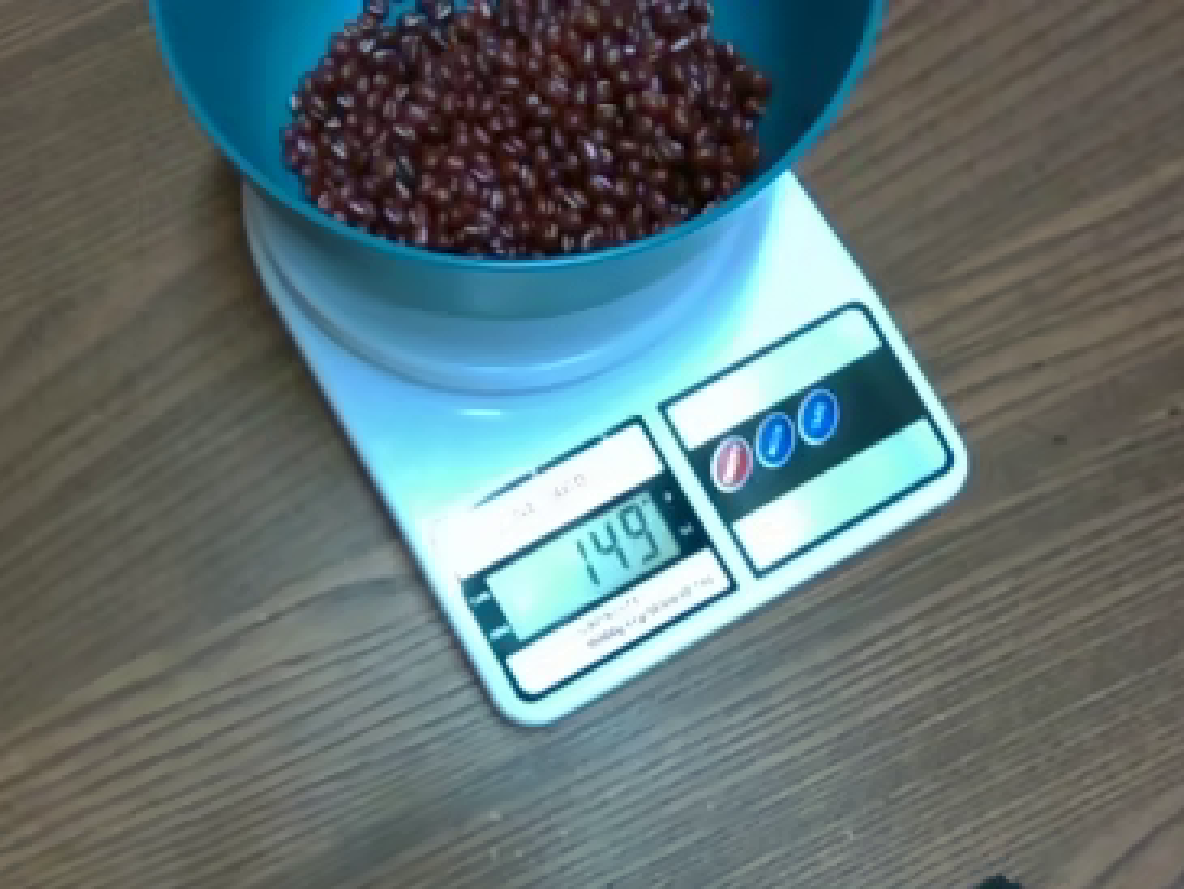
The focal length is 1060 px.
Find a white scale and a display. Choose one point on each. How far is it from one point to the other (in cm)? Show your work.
White scale: pixel (647, 452), depth ≈ 29.5 cm
Display: pixel (611, 549), depth ≈ 29.2 cm
Gap in the image plane ≈ 2.9 cm
Depth gap = 29.5 - 29.2 = 0.3 cm
Straight-line distance = √(gap in the image plane² + depth gap²) = √(2.9² + 0.3²) = 2.9 cm
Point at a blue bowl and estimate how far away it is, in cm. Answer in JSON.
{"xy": [241, 50], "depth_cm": 26.7}
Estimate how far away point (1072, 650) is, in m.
0.300
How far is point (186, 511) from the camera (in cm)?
31.7
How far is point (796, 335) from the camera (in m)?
0.300
